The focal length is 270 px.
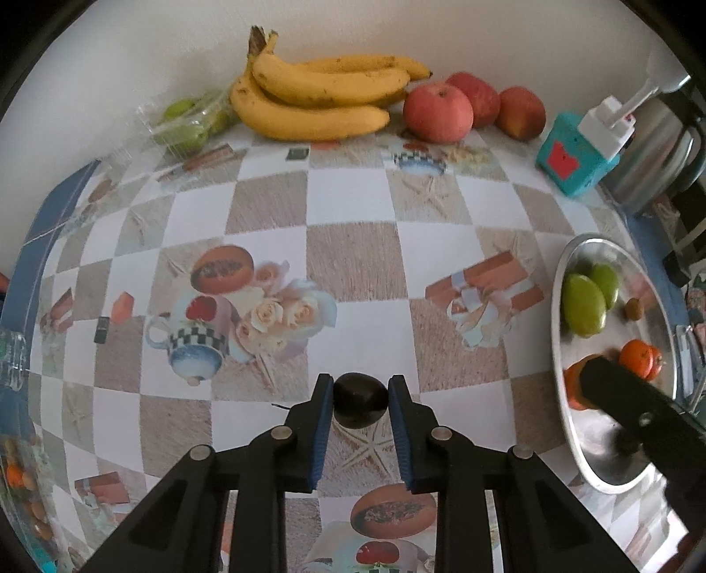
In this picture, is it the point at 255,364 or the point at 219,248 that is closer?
the point at 255,364

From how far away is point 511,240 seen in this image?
0.198 metres

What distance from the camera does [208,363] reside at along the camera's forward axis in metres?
0.158

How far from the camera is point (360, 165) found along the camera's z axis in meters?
0.216

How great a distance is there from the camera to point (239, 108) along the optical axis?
0.199m

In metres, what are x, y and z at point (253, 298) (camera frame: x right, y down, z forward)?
(-0.071, -0.008, 0.174)

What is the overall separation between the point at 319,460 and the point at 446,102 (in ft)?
0.953

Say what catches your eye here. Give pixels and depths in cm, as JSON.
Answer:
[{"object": "table", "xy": [353, 260], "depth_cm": 18.4}]

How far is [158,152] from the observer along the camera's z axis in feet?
0.782

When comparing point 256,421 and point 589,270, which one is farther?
point 589,270

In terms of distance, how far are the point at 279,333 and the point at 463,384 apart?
0.122 meters

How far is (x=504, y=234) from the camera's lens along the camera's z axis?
19.9 cm

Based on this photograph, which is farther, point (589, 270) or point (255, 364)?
point (589, 270)

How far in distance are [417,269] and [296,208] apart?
103 millimetres

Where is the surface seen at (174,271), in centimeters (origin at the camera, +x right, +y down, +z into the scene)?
(-14.5, -3.1, 17.8)

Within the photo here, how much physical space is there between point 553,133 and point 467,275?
0.764ft

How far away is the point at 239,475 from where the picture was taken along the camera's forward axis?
0.214 feet

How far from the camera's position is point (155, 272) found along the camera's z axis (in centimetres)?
17.7
